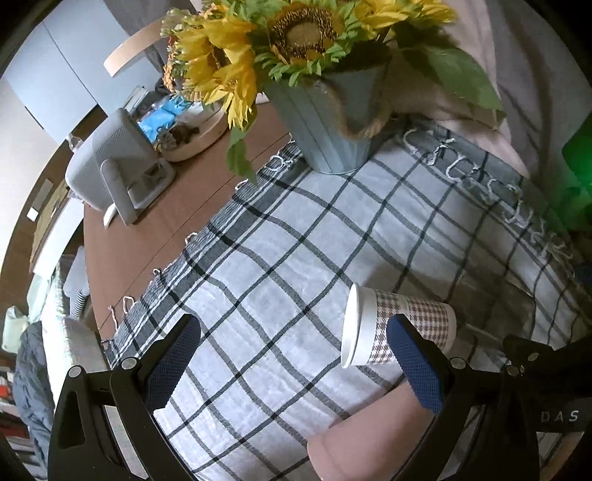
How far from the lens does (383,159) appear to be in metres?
0.294

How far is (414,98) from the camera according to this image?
225 mm

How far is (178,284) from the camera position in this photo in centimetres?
28.3

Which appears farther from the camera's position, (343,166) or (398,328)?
(343,166)

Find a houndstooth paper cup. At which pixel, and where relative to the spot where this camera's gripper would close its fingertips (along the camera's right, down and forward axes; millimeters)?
[423,319], offset (102, 19, 21)

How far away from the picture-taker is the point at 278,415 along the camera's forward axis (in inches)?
7.51

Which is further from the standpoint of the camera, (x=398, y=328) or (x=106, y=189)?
(x=106, y=189)

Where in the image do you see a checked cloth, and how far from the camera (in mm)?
[296,259], 260 mm

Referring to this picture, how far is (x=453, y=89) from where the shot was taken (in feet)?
0.402

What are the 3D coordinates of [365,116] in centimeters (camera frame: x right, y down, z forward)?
(7.5, -13.8, 19.7)

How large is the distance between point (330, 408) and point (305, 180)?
0.933ft

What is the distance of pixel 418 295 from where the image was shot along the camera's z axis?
8.32 inches

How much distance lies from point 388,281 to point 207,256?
226 mm

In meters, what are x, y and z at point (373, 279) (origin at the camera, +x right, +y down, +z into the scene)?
(0.085, 0.030, 0.231)

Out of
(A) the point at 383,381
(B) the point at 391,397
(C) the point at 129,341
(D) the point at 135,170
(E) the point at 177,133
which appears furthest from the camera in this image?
(E) the point at 177,133

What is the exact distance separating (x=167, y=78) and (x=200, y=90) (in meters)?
0.044

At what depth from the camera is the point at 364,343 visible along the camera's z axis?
150mm

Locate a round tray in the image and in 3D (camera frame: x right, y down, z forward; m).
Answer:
(192,133), at (-0.210, -0.245, 0.398)

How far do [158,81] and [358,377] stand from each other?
3.953 feet

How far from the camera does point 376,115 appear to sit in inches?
7.88

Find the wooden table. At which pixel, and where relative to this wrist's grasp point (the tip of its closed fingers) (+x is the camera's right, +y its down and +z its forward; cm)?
(141, 252), offset (-26.9, -3.3, 20.8)

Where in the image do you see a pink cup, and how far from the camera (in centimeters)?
(370,437), 11.9 centimeters
